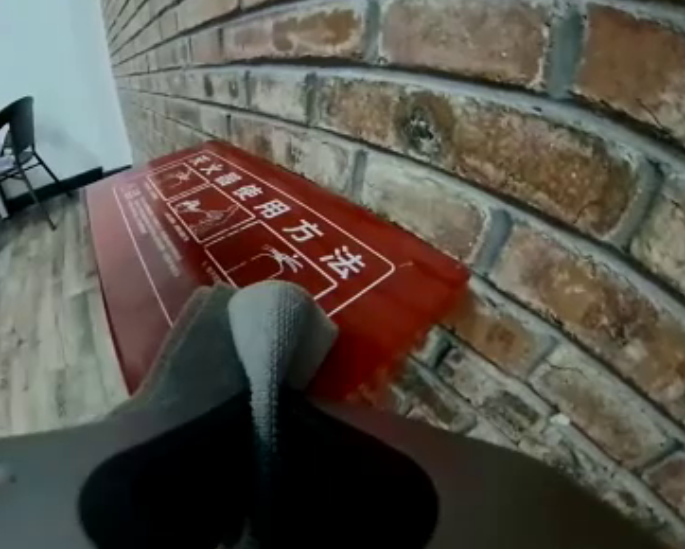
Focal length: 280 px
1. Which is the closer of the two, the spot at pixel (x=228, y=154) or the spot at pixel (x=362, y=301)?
spot at pixel (x=362, y=301)
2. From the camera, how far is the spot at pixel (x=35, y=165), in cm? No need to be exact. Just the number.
94
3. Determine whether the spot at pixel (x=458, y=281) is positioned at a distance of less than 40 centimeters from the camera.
yes
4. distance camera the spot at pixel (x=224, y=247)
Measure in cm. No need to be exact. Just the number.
17
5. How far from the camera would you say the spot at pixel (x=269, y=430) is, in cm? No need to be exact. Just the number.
9
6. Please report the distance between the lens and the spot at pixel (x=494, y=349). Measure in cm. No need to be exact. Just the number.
21
